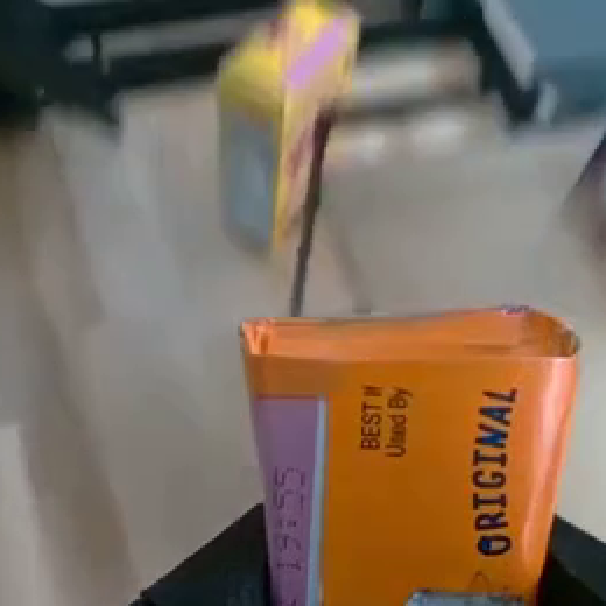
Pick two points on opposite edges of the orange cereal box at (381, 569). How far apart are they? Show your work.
Real span ≈ 3.0 cm
Endpoints: (270, 575), (540, 562)
Apparent span = √((540 − 270)² + (575 − 562)²) = 270 px
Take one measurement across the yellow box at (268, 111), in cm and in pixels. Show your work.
Real span ≈ 5.1 cm
Endpoints: (218, 94), (313, 127)
Apparent span = √((313 − 218)² + (127 − 94)²) = 101 px
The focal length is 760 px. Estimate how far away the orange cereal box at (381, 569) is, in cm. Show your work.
Depth = focal length × real span ÷ apparent span = 760 × 3.0 ÷ 270 = 8.4 cm
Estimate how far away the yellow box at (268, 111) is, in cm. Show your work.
Depth = focal length × real span ÷ apparent span = 760 × 5.1 ÷ 101 = 38.4 cm
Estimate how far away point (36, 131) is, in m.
0.492
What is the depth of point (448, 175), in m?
0.324
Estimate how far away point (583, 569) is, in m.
0.081
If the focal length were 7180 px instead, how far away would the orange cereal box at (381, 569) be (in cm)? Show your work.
Depth = focal length × real span ÷ apparent span = 7180 × 3.0 ÷ 270 = 79.8 cm
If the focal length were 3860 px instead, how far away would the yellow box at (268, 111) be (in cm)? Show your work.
Depth = focal length × real span ÷ apparent span = 3860 × 5.1 ÷ 101 = 194.9 cm
